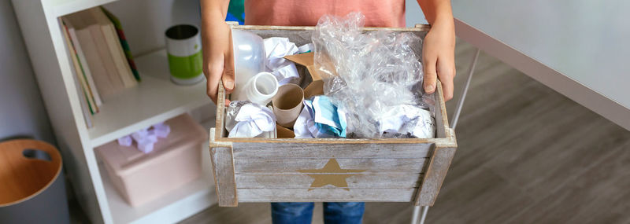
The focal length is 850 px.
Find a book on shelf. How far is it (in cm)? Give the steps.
Position in the image: (79, 82)
Edges: (62, 22), (91, 126)
Size in the image = √((91 − 62)² + (126 − 22)²) = 108 px
Real size ≈ 22.0 cm
Distance from the camera = focal length × real size ÷ size in the image = 850 × 22.0 ÷ 108 = 173.1 cm
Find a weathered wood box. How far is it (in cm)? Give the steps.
Position in the image: (328, 157)
Edges: (210, 152), (451, 159)
Size in the image = √((451 − 210)² + (159 − 152)²) = 241 px
Real size ≈ 34.5 cm
Distance from the camera = focal length × real size ÷ size in the image = 850 × 34.5 ÷ 241 = 121.7 cm
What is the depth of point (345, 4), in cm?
139.3
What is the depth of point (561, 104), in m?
2.56
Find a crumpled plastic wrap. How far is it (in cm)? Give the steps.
Position in the image: (368, 74)
Edges: (324, 16), (417, 137)
Size in the image = √((417 − 324)² + (137 − 16)²) = 153 px
Real size ≈ 23.6 cm
Distance from the camera = focal length × real size ÷ size in the image = 850 × 23.6 ÷ 153 = 131.1 cm
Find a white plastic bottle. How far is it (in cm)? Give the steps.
Position in the image: (246, 60)
Edges: (240, 100), (250, 32)
Size in the image = √((250 − 240)² + (100 − 32)²) = 69 px
Real size ≈ 10.4 cm
Distance from the camera = focal length × real size ÷ size in the image = 850 × 10.4 ÷ 69 = 128.1 cm
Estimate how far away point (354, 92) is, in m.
1.27
